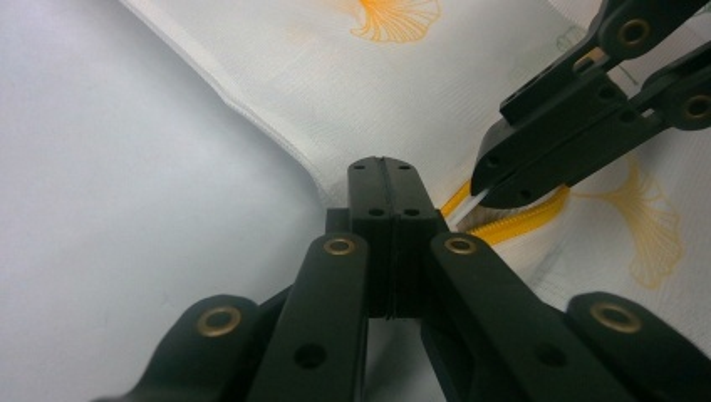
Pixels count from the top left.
(1) the depth at the point at <498, 178>?
(A) 0.086 m
(B) 0.053 m
(C) 0.140 m
(D) 0.227 m
Solution: A
(2) So how far is the point at <498, 178> from the point at <212, 267>?
(A) 0.038 m
(B) 0.134 m
(C) 0.072 m
Solution: C
(3) Report the depth value at the point at <337, 89>.
(A) 0.113 m
(B) 0.212 m
Solution: A
(4) In this image, is the point at <582, 267> over 0.05 m away from the camera?
(A) Yes
(B) No
Solution: A
(5) Using depth, how far is the point at <582, 267> from the point at <337, 89>?
(A) 0.085 m
(B) 0.160 m
Solution: A
(6) Depth estimate for the point at <20, 76>, please.
(A) 0.108 m
(B) 0.057 m
(C) 0.030 m
(D) 0.016 m
Solution: A
(7) Work out how far the point at <185, 143> is from the point at <20, 76>.
(A) 0.088 m
(B) 0.138 m
(C) 0.035 m
(D) 0.056 m
Solution: D
(8) Along the viewing direction, how far away is the point at <212, 267>?
(A) 0.047 m
(B) 0.087 m
Solution: B
